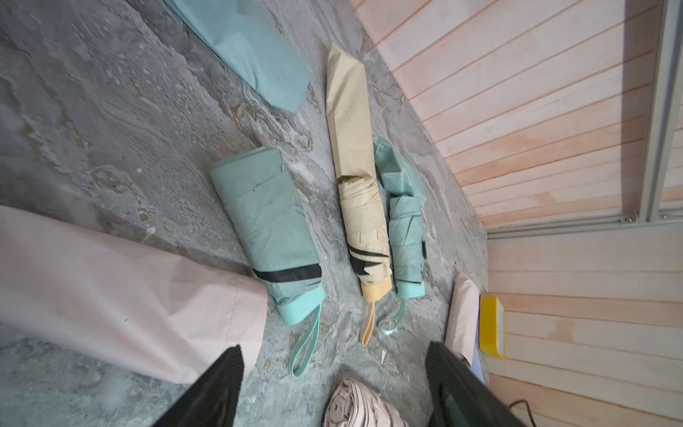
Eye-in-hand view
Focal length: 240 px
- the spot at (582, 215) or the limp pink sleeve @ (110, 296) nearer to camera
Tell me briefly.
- It looks like the limp pink sleeve @ (110, 296) is nearer.
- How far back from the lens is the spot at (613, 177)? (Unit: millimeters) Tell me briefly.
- Roughly 602 mm from the viewpoint.
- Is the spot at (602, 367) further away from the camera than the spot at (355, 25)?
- Yes.
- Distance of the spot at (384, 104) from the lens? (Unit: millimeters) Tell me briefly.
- Its depth is about 456 mm.
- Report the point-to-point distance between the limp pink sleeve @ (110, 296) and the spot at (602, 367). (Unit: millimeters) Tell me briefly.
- About 987 mm.
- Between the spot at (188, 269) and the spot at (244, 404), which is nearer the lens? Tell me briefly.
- The spot at (188, 269) is nearer.
